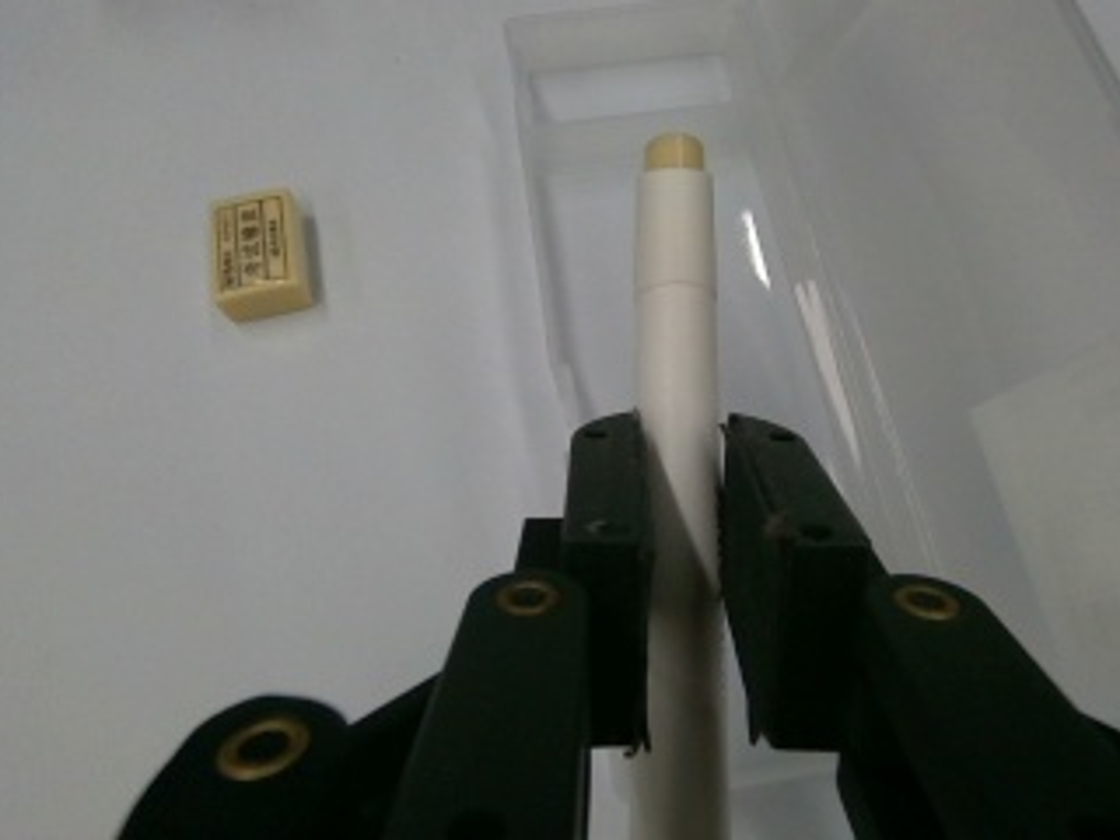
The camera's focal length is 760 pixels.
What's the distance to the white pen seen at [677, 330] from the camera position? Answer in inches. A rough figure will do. 4 in
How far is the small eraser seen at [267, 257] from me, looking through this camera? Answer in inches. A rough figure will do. 8 in
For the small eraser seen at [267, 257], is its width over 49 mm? no
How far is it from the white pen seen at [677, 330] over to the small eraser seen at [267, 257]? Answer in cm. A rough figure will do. 15 cm
